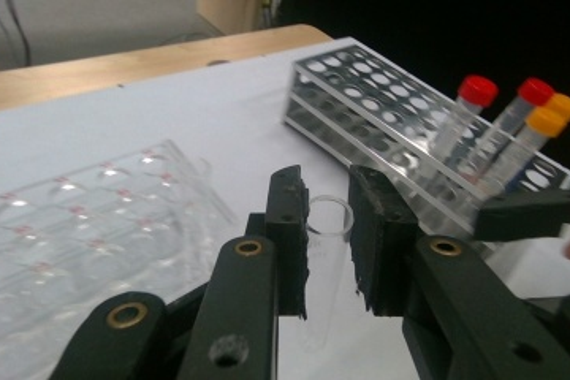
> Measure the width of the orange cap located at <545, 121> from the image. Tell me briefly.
The orange cap located at <545, 121> has a width of 0.9 in.
